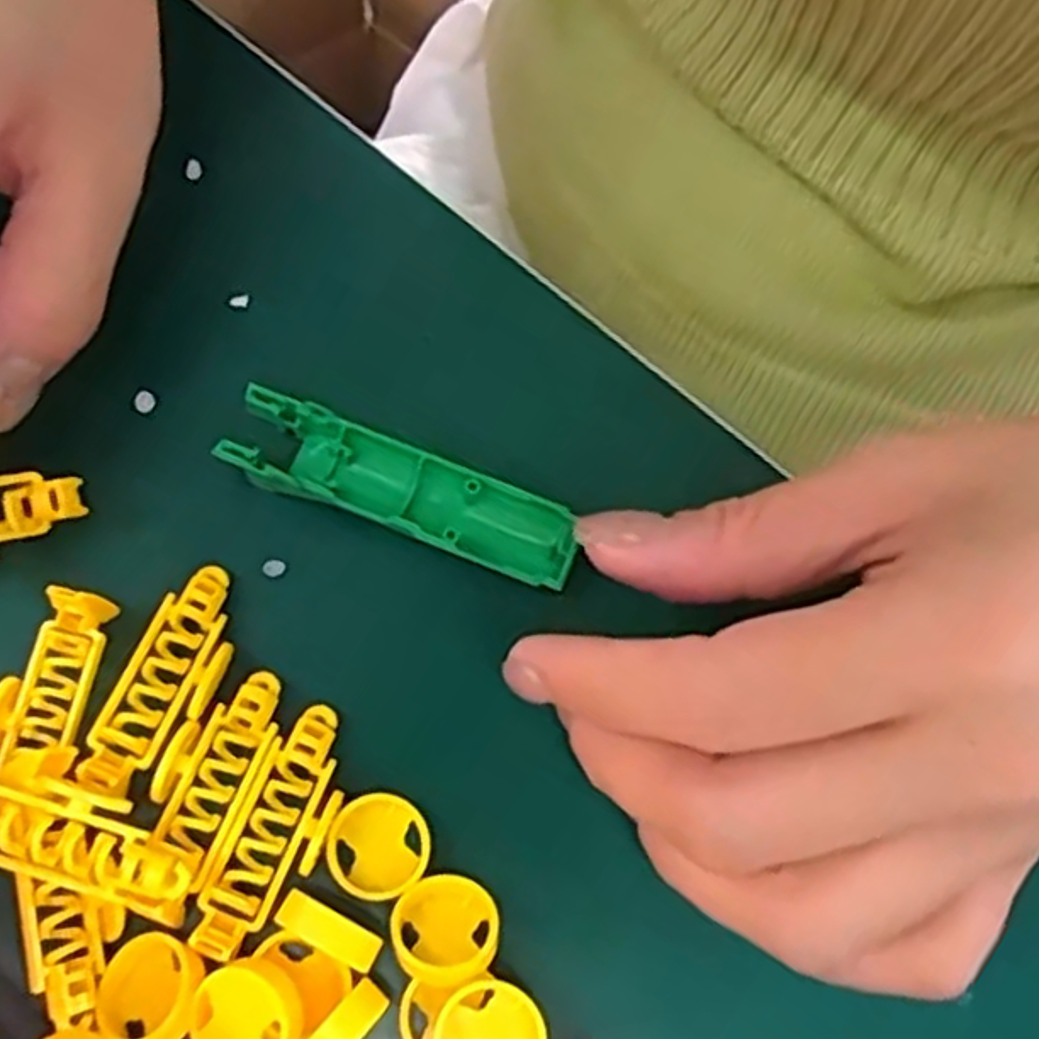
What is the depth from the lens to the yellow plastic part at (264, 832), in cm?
19.4
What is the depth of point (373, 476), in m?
0.21
